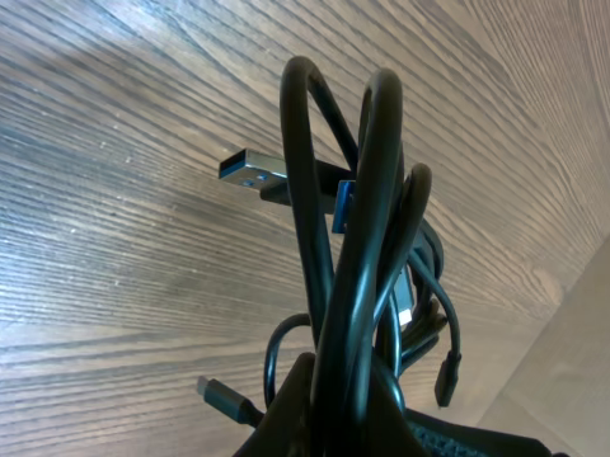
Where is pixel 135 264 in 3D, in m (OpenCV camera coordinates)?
(-0.091, 0.020, 0.233)

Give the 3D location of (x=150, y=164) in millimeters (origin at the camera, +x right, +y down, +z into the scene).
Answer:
(-76, -32, 211)

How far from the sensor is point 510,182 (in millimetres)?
427

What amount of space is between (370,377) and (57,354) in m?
0.217

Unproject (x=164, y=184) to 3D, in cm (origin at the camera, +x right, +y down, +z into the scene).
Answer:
(-7.2, -2.3, 22.0)

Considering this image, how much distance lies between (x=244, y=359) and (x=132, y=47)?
8.88 inches

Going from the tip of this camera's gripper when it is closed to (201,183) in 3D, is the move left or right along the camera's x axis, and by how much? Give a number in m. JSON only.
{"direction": "left", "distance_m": 0.063}

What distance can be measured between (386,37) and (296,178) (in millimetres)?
204

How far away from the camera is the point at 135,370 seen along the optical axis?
0.266m

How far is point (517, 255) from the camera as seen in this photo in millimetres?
533

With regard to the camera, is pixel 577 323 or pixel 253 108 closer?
pixel 253 108

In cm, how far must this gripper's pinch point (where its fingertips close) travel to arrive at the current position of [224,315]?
20.3

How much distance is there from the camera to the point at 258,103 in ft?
0.745

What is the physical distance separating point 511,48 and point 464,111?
64 millimetres

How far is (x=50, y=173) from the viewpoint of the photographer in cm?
19.0

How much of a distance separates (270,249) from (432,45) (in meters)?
0.178

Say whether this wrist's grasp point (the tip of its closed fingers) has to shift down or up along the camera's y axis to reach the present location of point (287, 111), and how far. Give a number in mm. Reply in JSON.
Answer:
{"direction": "up", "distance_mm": 61}

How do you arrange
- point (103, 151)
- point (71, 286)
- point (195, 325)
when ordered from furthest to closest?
point (195, 325) → point (71, 286) → point (103, 151)

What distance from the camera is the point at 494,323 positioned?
23.57 inches

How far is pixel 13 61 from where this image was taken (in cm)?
16.5

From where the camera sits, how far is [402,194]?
99 millimetres

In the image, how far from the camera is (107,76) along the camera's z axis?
18.4 cm

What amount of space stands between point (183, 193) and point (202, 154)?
24 millimetres

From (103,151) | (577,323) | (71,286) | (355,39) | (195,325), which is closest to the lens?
(103,151)

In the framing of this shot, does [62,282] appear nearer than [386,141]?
No

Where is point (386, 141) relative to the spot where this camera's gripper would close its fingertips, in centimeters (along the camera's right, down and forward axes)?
(0.8, -5.1, -1.6)

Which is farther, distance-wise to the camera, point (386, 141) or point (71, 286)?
point (71, 286)
